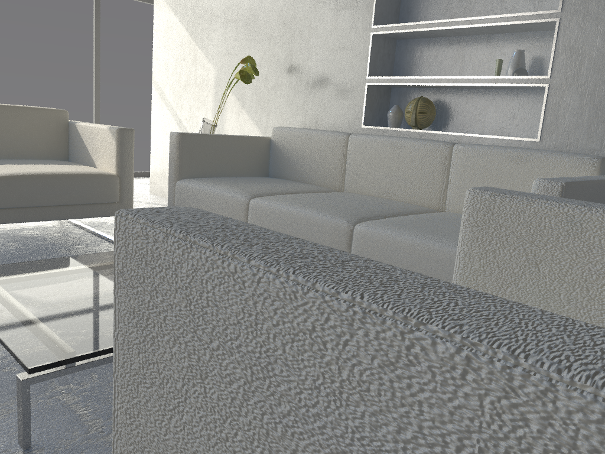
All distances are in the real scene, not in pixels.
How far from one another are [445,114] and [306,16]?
1.00 meters

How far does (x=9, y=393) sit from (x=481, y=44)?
2376 millimetres

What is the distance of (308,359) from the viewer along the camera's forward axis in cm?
32

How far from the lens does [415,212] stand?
2.11 m

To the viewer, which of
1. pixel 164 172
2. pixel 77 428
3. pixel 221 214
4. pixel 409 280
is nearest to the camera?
pixel 409 280

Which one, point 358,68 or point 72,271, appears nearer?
point 72,271

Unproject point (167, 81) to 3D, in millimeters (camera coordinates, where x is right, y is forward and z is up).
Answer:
(-1054, 4092, 1133)

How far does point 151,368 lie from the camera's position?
0.46 metres

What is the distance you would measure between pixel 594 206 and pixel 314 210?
1.21 m

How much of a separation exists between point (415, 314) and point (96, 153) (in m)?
2.76

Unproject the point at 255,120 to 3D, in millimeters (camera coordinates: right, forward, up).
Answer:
(-305, 3397, 688)

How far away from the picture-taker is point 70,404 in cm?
122

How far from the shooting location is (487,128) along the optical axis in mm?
2528

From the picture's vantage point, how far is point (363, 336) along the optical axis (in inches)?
11.2

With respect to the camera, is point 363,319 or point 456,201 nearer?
point 363,319

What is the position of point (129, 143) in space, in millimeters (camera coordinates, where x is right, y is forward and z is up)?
(-862, 2605, 413)

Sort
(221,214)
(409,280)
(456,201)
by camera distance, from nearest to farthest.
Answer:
1. (409,280)
2. (456,201)
3. (221,214)

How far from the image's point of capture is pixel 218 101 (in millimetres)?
3657

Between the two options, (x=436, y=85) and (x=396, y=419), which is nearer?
(x=396, y=419)

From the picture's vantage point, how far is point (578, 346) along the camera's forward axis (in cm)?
24

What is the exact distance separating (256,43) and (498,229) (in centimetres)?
276

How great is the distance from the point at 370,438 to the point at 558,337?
112 millimetres

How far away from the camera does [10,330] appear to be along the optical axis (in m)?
1.15
